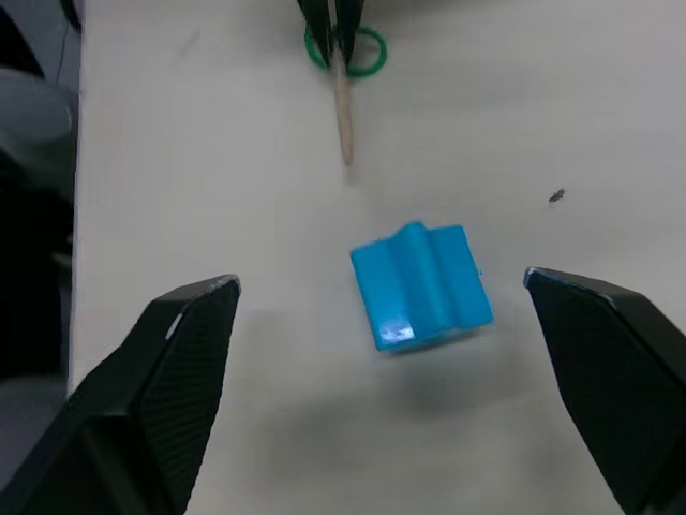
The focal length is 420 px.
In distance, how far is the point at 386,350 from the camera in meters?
0.11

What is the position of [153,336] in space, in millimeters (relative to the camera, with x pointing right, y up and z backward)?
(-30, -13, -66)

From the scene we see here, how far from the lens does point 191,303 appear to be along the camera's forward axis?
0.07m

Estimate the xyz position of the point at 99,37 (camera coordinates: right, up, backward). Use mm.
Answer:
(-101, 90, -171)

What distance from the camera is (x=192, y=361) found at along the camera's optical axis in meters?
0.07

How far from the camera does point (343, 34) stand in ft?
0.50

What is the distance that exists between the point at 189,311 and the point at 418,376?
6.7 centimetres

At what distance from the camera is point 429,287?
106 millimetres

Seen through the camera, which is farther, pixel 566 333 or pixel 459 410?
pixel 459 410

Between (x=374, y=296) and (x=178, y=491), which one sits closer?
(x=178, y=491)

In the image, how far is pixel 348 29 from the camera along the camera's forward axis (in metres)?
0.15

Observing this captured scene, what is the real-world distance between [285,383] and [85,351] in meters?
0.06

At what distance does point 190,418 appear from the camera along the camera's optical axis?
69 millimetres

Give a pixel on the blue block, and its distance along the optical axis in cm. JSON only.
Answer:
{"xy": [420, 285], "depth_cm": 10.7}

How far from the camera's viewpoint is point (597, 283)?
0.271ft

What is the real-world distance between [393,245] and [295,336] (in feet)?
0.12

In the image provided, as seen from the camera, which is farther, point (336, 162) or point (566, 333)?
point (336, 162)

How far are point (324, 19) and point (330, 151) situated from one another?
0.161 ft
